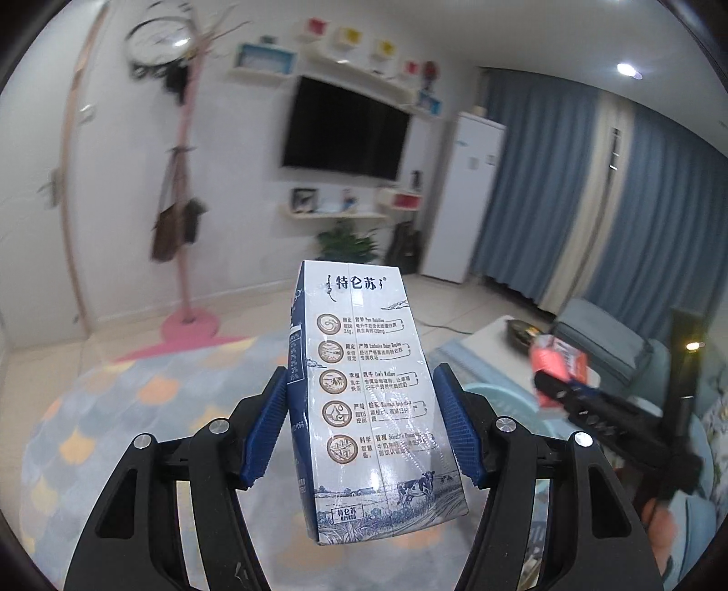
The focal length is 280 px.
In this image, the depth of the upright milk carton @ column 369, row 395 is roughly 4.2 in.
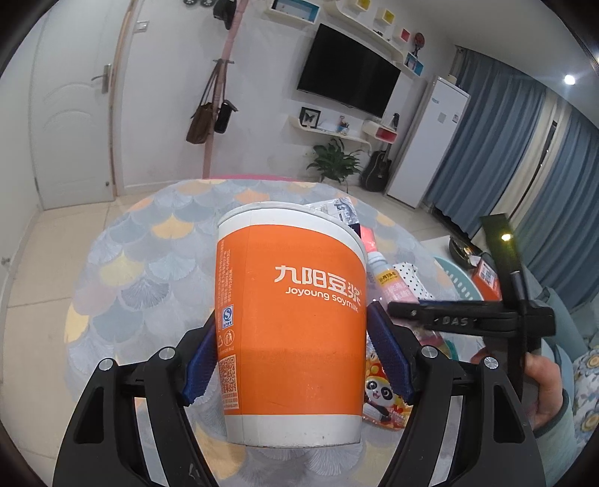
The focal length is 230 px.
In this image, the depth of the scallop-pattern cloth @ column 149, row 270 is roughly 8.6 in.
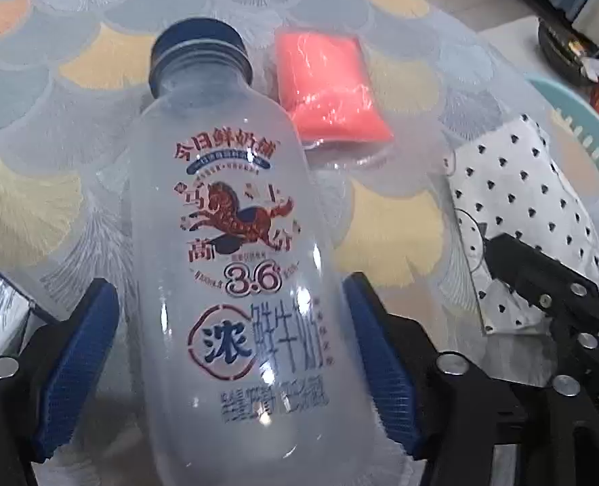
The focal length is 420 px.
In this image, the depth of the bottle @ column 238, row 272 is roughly 3.8 in.
